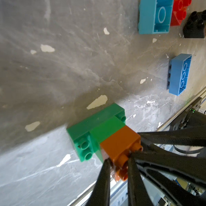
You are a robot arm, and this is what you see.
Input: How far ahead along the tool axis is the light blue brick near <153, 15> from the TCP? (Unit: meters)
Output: approximately 0.069 meters
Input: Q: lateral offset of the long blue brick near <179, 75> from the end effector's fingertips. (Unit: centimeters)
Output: 10.7 centimeters right
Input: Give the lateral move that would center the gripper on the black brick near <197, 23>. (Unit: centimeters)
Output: 12.5 centimeters right
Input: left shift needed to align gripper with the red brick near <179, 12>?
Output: no
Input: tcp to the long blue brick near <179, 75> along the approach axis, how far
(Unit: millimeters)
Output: approximately 130 millimeters
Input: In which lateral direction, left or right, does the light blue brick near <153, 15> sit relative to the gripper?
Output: right
